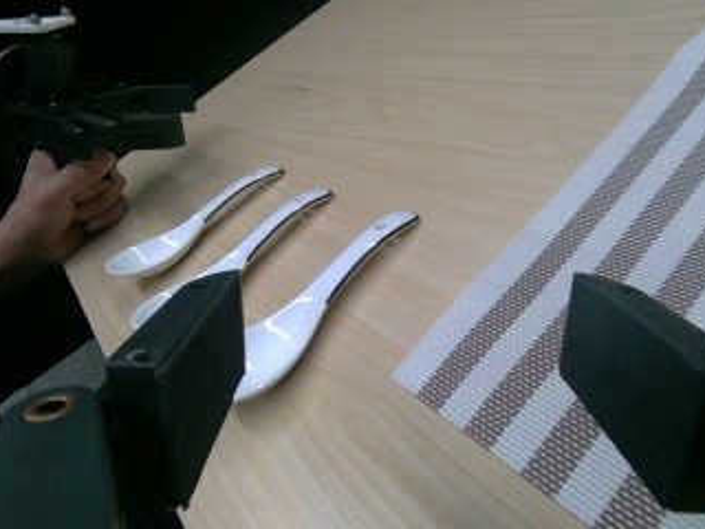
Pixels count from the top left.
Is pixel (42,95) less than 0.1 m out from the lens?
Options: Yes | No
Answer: No
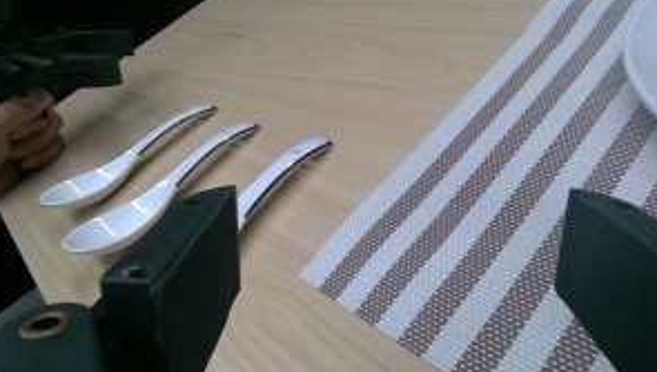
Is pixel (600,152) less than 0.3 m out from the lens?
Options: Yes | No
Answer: Yes
